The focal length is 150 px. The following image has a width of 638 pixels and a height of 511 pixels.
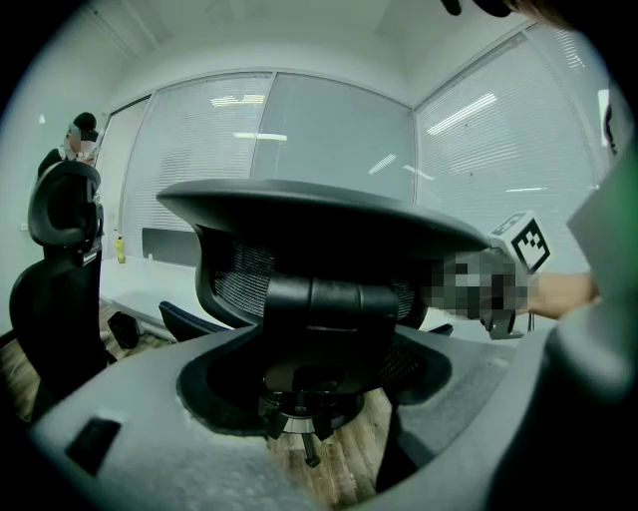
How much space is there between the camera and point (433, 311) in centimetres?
65.3

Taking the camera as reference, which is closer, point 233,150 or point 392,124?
point 233,150

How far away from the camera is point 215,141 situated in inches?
30.73

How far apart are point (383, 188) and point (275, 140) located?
83.9 cm

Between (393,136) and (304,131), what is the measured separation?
720mm

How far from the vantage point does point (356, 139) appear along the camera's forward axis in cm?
93.7

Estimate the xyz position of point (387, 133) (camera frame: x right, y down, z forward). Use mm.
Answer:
(549, -972, 960)

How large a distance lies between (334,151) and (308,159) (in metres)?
0.196

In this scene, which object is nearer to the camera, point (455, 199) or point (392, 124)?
point (455, 199)

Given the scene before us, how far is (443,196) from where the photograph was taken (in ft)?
2.641

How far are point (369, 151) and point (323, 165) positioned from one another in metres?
0.381

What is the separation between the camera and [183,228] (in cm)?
83.2

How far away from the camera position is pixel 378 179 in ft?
3.304

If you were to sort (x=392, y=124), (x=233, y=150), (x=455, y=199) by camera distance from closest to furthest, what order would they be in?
(x=455, y=199), (x=233, y=150), (x=392, y=124)

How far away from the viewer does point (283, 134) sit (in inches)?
33.82

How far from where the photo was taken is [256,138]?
83.2 cm

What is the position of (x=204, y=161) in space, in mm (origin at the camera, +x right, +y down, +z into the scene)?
(-789, -639, 793)
